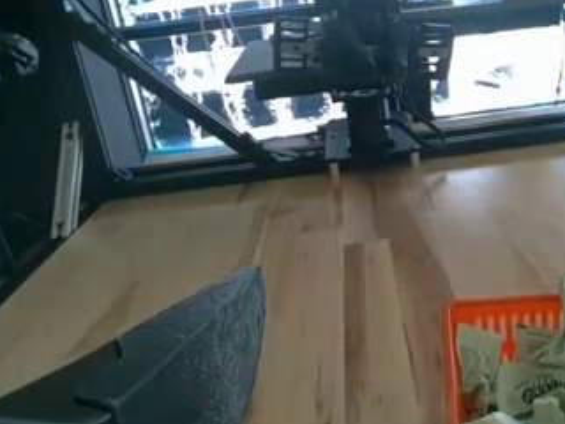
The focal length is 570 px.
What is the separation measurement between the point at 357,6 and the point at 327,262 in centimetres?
25.7

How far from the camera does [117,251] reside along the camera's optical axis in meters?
0.650

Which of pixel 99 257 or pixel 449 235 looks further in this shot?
pixel 99 257

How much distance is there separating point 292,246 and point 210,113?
31.0 cm

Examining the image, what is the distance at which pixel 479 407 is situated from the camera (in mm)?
283

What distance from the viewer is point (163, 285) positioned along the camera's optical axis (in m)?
0.558

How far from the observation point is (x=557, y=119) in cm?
77.6

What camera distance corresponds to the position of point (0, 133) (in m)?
1.416

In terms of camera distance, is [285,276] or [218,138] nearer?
[285,276]

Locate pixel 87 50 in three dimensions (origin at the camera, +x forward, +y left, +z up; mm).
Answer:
(811, 253, 215)

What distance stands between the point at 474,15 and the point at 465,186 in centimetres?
75.5

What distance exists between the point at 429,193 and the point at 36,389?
612mm

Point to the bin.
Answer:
[523,384]

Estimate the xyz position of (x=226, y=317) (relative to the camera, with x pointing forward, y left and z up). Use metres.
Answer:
(0.090, 0.008, -0.016)

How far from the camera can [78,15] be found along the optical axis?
77.0 centimetres

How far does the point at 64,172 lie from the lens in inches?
30.74

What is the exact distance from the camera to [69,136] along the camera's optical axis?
2.665 feet

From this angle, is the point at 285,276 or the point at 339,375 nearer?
the point at 339,375
